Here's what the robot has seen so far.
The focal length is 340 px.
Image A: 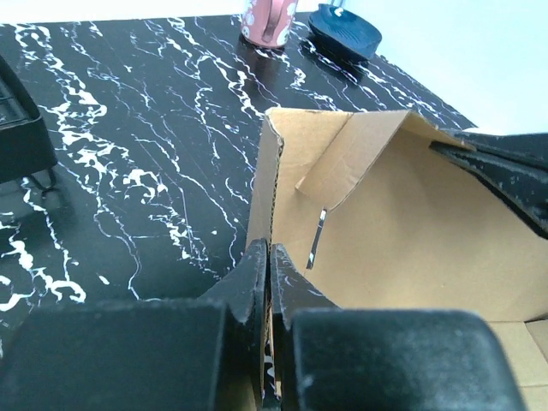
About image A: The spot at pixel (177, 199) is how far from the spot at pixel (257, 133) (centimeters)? 14.8
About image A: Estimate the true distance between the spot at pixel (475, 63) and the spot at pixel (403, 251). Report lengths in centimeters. 54.6
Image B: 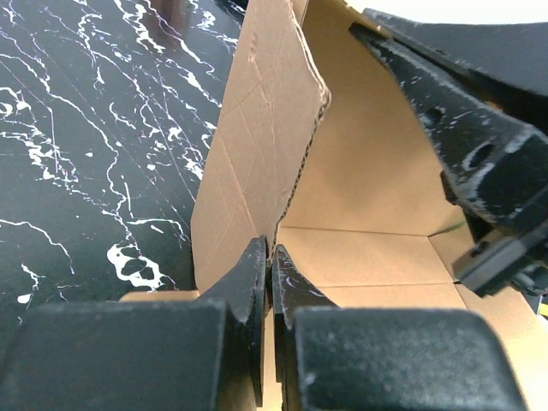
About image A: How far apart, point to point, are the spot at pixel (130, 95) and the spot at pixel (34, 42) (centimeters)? 15.3
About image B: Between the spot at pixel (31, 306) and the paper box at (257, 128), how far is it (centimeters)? 16.8
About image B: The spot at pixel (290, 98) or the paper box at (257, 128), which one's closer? spot at pixel (290, 98)
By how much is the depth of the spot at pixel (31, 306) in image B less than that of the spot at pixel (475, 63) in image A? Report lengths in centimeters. 42.2
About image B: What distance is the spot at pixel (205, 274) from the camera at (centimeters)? 21.4
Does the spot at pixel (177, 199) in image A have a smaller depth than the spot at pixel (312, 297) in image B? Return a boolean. False
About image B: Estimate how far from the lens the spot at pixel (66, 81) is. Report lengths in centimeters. 31.3
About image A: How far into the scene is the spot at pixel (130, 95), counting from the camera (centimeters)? 41.0
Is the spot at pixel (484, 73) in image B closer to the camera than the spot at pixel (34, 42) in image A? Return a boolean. True
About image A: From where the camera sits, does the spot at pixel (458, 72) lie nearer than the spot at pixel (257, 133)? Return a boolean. False
